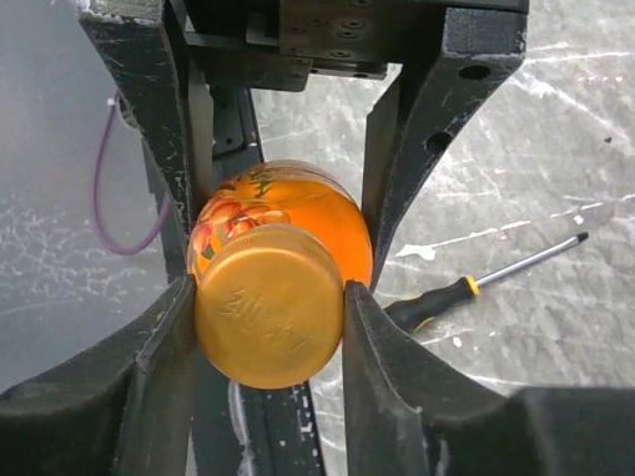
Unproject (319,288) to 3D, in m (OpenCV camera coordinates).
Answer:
(0.000, 0.012, 0.135)

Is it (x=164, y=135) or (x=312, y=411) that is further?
(x=312, y=411)

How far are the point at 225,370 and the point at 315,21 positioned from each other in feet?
0.315

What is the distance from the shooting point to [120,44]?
0.432ft

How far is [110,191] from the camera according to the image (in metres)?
0.575

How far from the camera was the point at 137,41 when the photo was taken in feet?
0.430

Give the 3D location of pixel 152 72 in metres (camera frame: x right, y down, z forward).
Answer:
(-0.045, -0.045, 0.144)

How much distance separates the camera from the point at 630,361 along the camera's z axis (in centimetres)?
42.9

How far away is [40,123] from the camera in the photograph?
61.7cm

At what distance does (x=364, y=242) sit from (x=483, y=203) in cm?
32.5

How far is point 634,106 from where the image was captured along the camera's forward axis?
46.2cm

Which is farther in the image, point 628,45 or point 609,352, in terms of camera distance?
point 628,45

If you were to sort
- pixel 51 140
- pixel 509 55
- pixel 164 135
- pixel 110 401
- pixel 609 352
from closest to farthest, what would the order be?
pixel 110 401 → pixel 509 55 → pixel 164 135 → pixel 609 352 → pixel 51 140

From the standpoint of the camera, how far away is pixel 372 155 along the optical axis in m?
0.205

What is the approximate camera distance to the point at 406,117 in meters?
0.158

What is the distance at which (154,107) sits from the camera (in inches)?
6.15

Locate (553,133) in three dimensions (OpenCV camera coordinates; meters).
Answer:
(0.203, -0.090, 0.474)

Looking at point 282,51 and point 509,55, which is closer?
point 509,55

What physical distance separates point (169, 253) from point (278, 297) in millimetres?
430

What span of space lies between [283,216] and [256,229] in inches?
0.63

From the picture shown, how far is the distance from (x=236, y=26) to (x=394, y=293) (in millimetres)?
348

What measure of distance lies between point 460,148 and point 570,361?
7.85 inches

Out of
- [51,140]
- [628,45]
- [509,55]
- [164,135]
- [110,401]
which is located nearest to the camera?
[110,401]
